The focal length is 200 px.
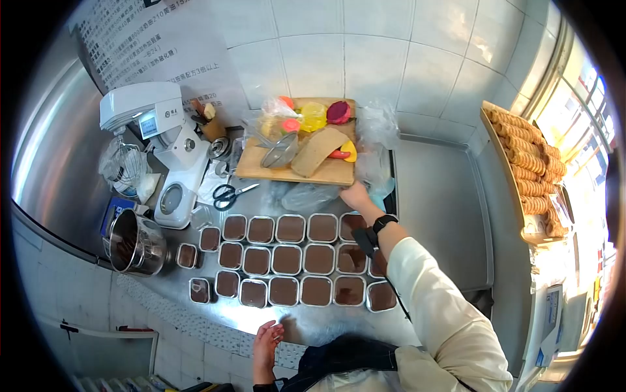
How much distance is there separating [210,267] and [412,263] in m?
0.586

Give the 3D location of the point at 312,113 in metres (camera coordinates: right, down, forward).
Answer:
(-0.015, -0.257, 0.581)

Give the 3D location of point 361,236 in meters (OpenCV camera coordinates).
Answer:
(0.095, 0.085, 0.423)

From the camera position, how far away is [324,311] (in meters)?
0.504

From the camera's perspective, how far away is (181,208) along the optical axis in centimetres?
64.8

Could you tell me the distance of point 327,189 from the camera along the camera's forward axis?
1.897 ft

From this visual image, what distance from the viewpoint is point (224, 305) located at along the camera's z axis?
52.3 cm

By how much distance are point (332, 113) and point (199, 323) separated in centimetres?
169.3

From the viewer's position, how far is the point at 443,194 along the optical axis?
730 millimetres

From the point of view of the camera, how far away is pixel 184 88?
0.627 meters

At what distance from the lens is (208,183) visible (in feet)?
2.344

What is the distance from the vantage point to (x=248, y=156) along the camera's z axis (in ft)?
1.872

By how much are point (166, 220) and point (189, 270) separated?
23.9 centimetres

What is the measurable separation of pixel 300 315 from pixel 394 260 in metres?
0.330

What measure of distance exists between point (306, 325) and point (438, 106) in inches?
34.98

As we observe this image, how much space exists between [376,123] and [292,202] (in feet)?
1.077

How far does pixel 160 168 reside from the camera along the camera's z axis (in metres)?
0.822

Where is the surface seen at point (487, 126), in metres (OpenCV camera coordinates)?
(0.451, -0.186, 0.360)
